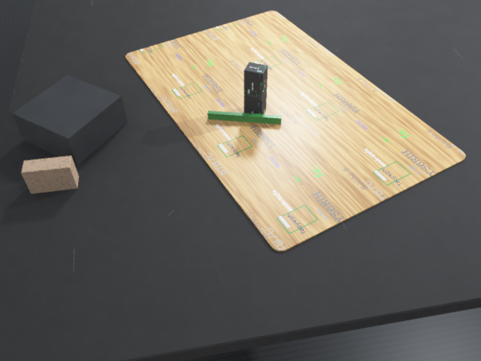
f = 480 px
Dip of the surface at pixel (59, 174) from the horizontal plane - 90 deg
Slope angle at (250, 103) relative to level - 90 deg
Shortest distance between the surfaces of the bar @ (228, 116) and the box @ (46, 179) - 25 centimeters
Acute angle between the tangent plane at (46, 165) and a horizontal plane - 0 deg
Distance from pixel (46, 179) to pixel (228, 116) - 32 centimeters
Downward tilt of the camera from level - 46 deg
